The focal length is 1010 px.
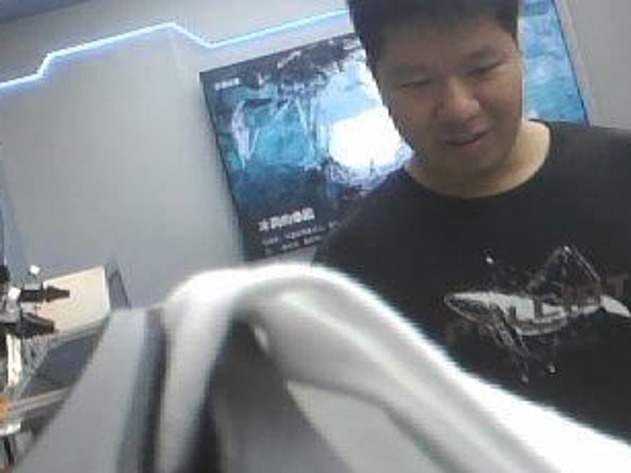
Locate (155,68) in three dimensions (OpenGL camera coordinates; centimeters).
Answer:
(-90.4, 95.0, -568.1)

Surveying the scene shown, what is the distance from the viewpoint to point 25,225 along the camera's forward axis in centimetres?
558.8

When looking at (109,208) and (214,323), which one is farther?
(109,208)

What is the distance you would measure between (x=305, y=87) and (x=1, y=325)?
323.5cm

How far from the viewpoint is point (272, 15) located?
5833 mm

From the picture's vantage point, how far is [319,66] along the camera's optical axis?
5.859 metres

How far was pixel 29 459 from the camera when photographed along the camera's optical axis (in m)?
0.082

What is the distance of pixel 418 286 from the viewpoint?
3.326 feet

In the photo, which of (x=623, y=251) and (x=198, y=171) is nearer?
(x=623, y=251)

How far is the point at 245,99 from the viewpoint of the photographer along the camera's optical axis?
5807mm

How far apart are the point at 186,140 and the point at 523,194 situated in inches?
189.58

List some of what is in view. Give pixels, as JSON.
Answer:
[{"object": "T-shirt", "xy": [471, 443]}]

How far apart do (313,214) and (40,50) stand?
183.4 centimetres

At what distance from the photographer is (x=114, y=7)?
5.708 metres

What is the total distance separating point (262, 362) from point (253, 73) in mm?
5803

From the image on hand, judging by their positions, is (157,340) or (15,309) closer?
(157,340)

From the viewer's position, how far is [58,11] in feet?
18.602

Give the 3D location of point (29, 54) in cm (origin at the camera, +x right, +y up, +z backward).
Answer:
(-163.2, 103.6, -562.8)
